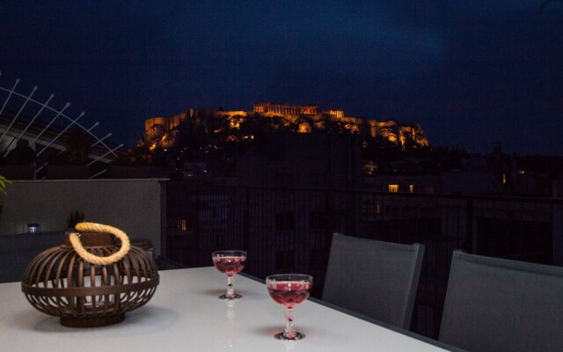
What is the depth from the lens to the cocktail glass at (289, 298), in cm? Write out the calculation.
Edges: (289, 273), (289, 340)
Real span parallel to the image plane ~ 14.4 cm
Span in the image = 340 - 273 = 67 px
Focal length ~ 610 px
Distance from the camera = focal length * real span / span in the image = 610 * 14.4 / 67 = 131.1 cm
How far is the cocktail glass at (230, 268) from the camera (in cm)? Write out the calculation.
Edges: (229, 250), (229, 300)
Real span parallel to the image plane ~ 14.5 cm
Span in the image = 300 - 250 = 50 px
Distance from the camera = focal length * real span / span in the image = 610 * 14.5 / 50 = 176.9 cm
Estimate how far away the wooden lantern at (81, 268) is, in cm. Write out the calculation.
Edges: (35, 309), (128, 237)
Real span parallel to the image plane ~ 26.7 cm
Span in the image = sqrt((128 - 35)**2 + (309 - 237)**2) = 118 px
Distance from the camera = focal length * real span / span in the image = 610 * 26.7 / 118 = 138.0 cm
